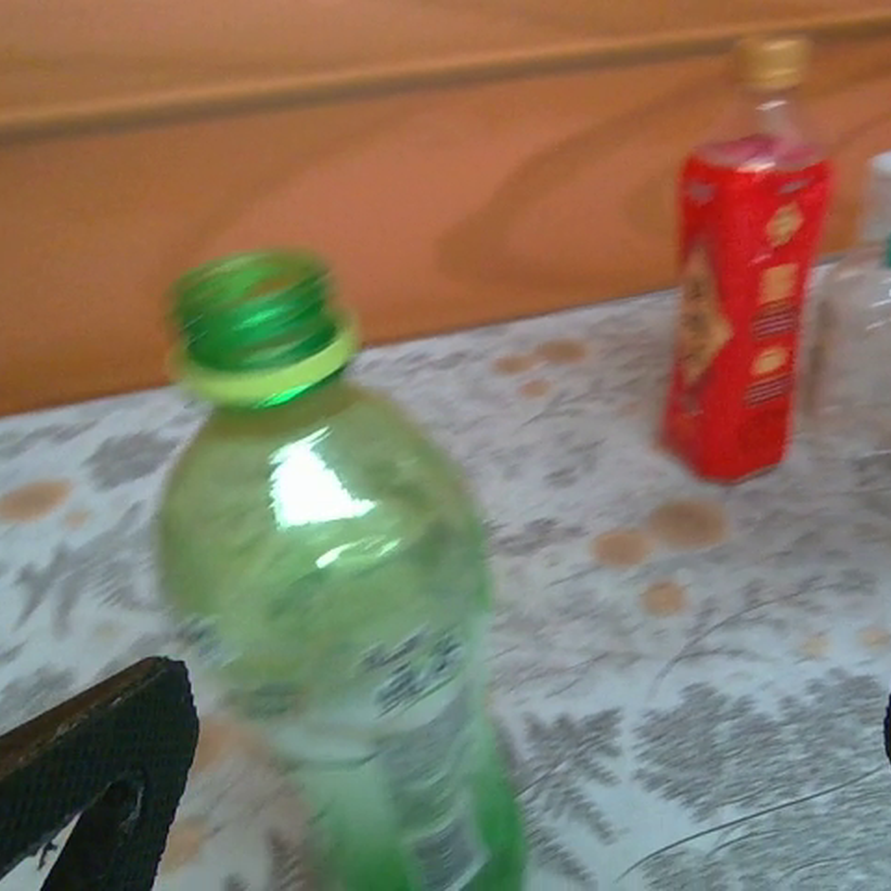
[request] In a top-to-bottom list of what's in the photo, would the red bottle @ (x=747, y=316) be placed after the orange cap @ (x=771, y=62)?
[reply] Yes
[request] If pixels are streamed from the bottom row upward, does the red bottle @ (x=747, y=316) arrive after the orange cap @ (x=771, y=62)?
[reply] No
